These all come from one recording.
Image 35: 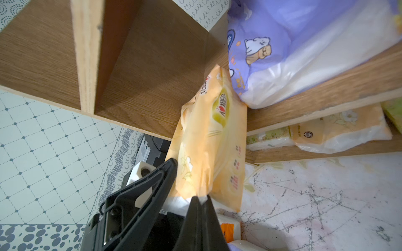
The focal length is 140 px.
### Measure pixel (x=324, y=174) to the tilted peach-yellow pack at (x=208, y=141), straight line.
~0.235 meters

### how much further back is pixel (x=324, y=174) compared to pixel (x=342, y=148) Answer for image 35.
~0.049 meters

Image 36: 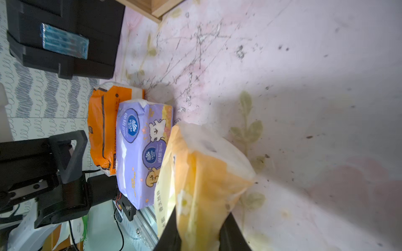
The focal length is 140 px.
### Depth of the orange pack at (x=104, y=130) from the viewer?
~0.241 meters

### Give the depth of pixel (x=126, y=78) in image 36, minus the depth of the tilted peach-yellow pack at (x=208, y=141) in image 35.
0.246 meters

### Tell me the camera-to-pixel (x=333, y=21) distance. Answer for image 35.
~0.075 meters

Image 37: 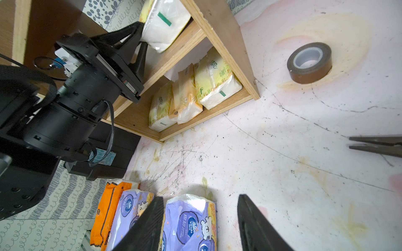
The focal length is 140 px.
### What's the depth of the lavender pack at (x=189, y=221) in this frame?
~0.239 meters

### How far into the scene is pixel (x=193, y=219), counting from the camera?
~0.237 meters

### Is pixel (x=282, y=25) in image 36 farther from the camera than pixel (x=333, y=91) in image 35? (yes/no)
yes

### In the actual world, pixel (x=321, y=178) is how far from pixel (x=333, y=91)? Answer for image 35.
~0.188 meters

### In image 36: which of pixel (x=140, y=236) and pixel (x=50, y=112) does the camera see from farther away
pixel (x=50, y=112)

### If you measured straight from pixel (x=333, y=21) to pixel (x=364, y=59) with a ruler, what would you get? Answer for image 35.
~0.044 meters

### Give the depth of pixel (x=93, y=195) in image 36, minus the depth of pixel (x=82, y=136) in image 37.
0.137 meters

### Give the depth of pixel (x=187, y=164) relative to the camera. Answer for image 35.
~0.104 meters

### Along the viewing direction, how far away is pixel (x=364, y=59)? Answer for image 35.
~0.093 meters

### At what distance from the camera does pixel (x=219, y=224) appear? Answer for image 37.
~0.244 meters

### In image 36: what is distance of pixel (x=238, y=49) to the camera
~0.155 meters

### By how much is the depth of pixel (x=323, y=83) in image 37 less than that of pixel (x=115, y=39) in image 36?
0.146 meters

